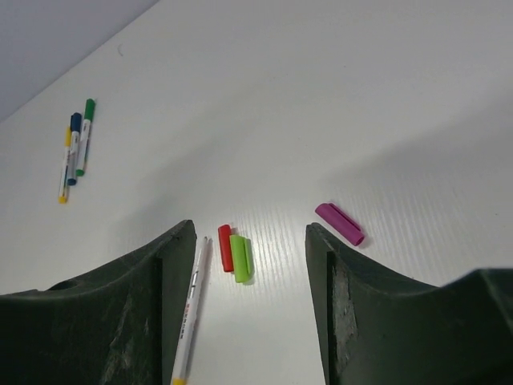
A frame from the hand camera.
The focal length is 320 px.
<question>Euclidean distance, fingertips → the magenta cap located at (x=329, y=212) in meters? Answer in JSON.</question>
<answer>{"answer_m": 0.110}</answer>
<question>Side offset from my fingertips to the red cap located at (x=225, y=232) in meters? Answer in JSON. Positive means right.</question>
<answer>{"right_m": -0.031}</answer>
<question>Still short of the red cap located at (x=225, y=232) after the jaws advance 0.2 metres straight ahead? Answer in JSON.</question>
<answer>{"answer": false}</answer>
